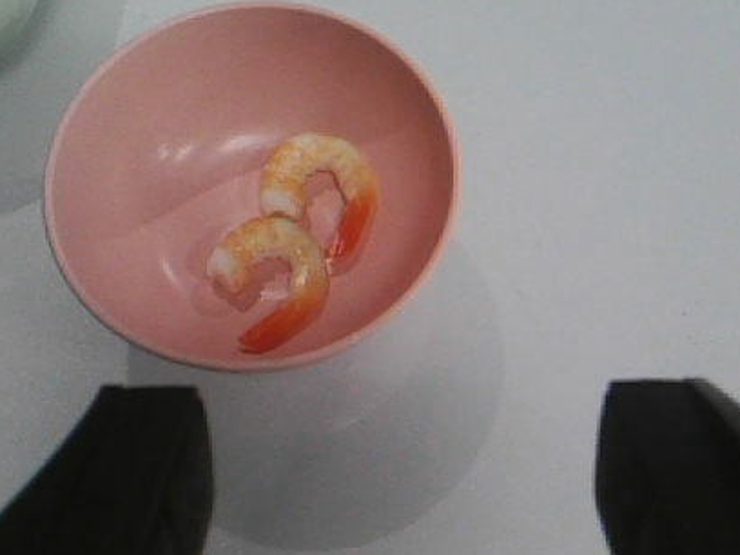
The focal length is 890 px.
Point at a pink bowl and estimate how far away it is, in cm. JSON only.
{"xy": [165, 138], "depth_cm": 33.1}
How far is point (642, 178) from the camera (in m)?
0.360
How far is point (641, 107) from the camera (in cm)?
37.4
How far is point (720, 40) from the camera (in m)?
0.390
